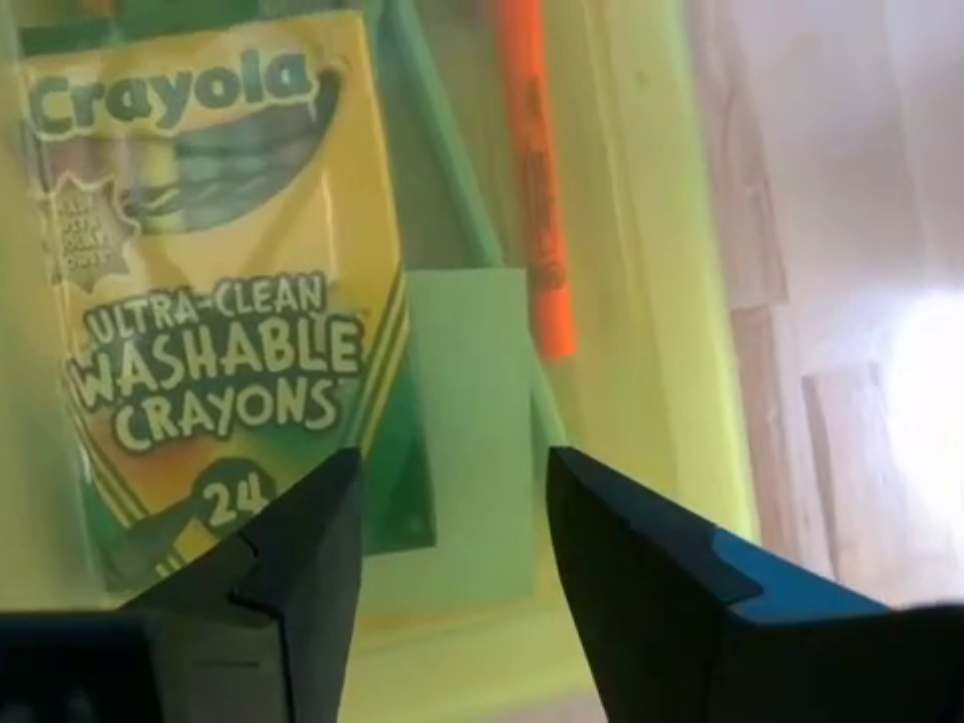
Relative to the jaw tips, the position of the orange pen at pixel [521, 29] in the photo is higher.
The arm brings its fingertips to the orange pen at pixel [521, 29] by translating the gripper 2.1 centimeters right, 7.7 centimeters up and 9.1 centimeters forward.
